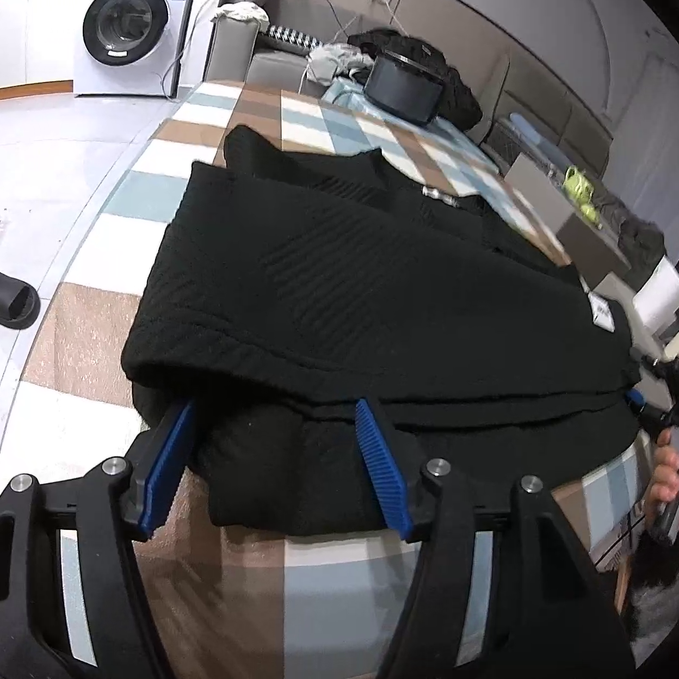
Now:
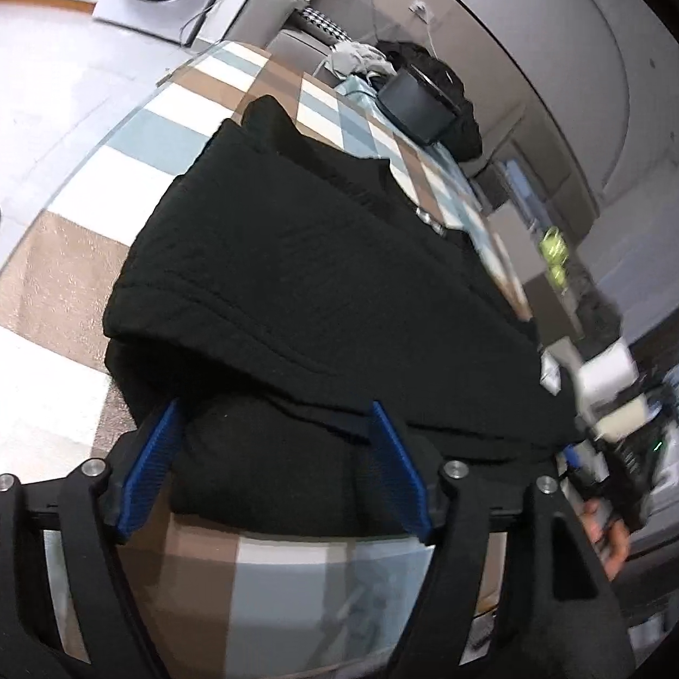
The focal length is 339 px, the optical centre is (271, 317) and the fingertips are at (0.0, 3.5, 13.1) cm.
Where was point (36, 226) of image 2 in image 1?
[57, 297]
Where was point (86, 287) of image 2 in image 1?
[108, 339]
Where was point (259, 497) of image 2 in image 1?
[289, 500]
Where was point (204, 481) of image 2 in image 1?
[235, 490]
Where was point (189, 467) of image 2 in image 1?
[220, 478]
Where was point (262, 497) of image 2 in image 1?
[291, 499]
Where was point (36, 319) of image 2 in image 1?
[69, 375]
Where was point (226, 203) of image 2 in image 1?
[207, 234]
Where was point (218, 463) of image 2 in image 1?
[246, 472]
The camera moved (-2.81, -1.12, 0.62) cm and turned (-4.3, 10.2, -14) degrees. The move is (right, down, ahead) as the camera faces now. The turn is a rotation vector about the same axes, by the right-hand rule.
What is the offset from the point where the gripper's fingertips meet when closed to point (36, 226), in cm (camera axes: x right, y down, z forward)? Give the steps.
In image 1: (57, 297)
Lens distortion: too large to triangulate
Depth by eye ≈ 14.6 cm
Right of the camera ≈ -12.7 cm
Down from the camera ≈ -5.0 cm
From the fingertips = (right, down, depth) − fingertips = (-12.7, -5.0, 14.6) − (0.0, 3.5, 13.1) = (-12.7, -8.5, 1.5) cm
Between the fingers? no
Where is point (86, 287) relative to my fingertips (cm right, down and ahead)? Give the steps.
In image 1: (108, 339)
Lens distortion: large, but it mostly cancels out here
Corrected for the turn = (108, 339) rotated by (4.3, -10.2, 14) degrees = (29, 262)
Disparity in x = 29 − 86 = -57 px
Pixels from centre = 29 − 271 = -242 px
Depth = (focal length × move right − pixels from centre × move ahead) ÷ disparity = (339 × (-2.81) − (-242) × 0.62) ÷ (-57) = (-952.59 − (-150.04)) ÷ (-57) = -802.55 ÷ (-57) = 14.1 cm
Right of the camera ≈ -8.6 cm
Down from the camera ≈ -1.4 cm
From the fingertips = (right, down, depth) − fingertips = (-8.6, -1.4, 14.1) − (0.0, 3.5, 13.1) = (-8.6, -4.9, 1.0) cm
Between the fingers? no
